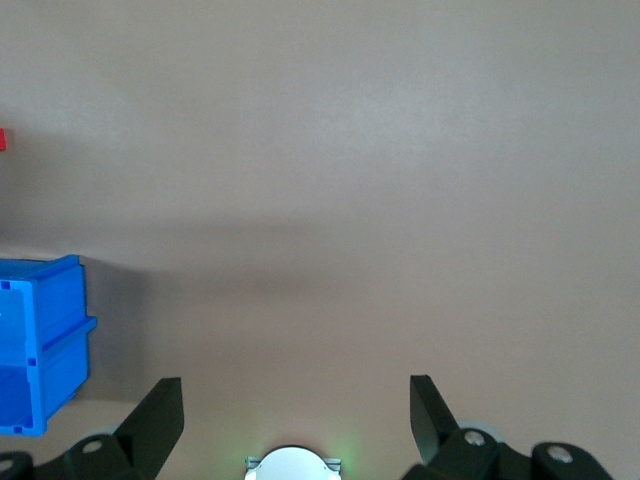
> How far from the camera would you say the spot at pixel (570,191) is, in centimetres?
Depth: 65 centimetres.
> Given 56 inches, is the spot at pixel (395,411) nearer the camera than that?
Yes.
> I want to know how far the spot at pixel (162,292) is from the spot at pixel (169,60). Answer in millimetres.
396 millimetres or so.
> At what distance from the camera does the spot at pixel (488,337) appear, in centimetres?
The depth is 70 centimetres.
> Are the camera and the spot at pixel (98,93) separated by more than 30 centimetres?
Yes.
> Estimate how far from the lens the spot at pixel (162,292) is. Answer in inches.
The spot at pixel (162,292) sits about 28 inches away.
